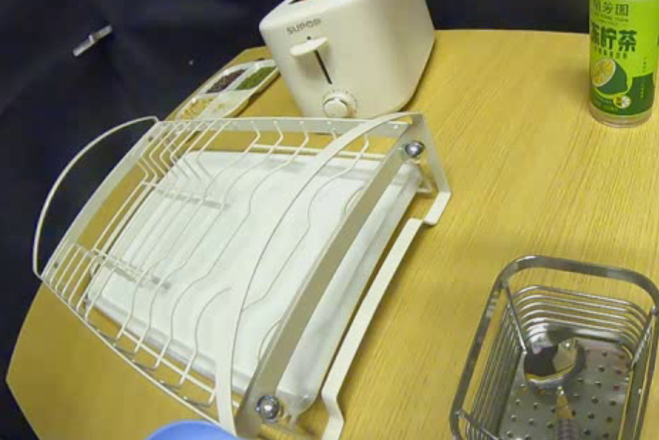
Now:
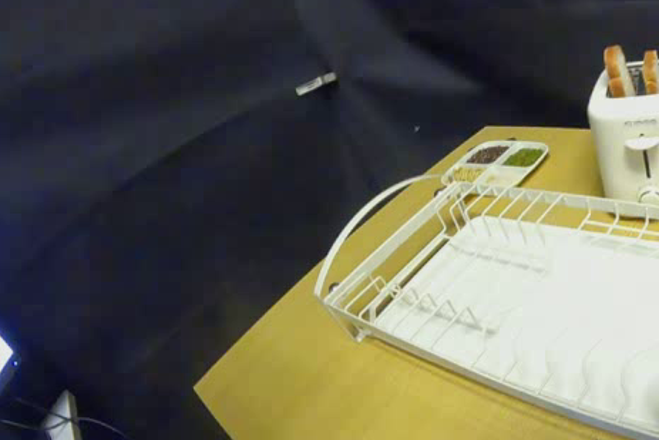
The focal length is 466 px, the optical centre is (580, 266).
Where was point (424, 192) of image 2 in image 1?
[165, 136]
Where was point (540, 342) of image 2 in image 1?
[206, 296]
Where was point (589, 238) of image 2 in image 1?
[274, 165]
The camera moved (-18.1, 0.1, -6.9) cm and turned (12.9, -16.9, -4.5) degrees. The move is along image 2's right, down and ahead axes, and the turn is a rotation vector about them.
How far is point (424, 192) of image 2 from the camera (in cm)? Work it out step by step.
Same point in image 1: (165, 136)
Lens distortion: too large to triangulate
Depth by eye ≈ 70.9 cm
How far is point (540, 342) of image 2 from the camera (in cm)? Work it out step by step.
Same point in image 1: (206, 296)
Lens distortion: too large to triangulate
Depth by eye ≈ 43.2 cm
